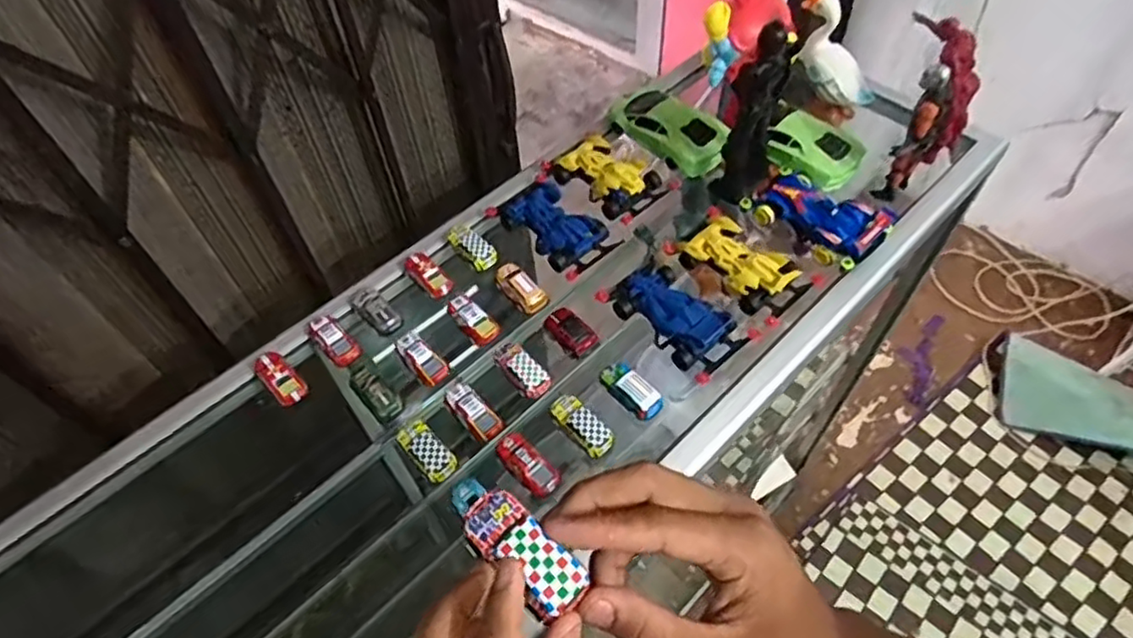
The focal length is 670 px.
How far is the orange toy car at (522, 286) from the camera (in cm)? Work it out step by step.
Edges: (499, 267), (541, 310)
True size ≈ 6.2 cm
Apparent size = √((541 − 499)² + (310 − 267)²) = 60 px
Distance from the camera = focal length × true size / apparent size = 670 × 6.2 / 60 = 69.2 cm
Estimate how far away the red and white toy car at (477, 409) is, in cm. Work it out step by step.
Edges: (449, 385), (494, 437)
True size ≈ 6.3 cm
Apparent size = √((494 − 449)² + (437 − 385)²) = 69 px
Distance from the camera = focal length × true size / apparent size = 670 × 6.3 / 69 = 61.2 cm
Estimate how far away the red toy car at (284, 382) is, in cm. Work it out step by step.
Edges: (261, 355), (299, 402)
True size ≈ 5.8 cm
Apparent size = √((299 − 261)² + (402 − 355)²) = 60 px
Distance from the camera = focal length × true size / apparent size = 670 × 5.8 / 60 = 64.8 cm
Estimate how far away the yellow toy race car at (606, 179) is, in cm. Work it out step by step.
Edges: (537, 177), (676, 186)
True size ≈ 16.3 cm
Apparent size = √((676 − 537)² + (186 − 177)²) = 139 px
Distance from the camera = focal length × true size / apparent size = 670 × 16.3 / 139 = 78.6 cm
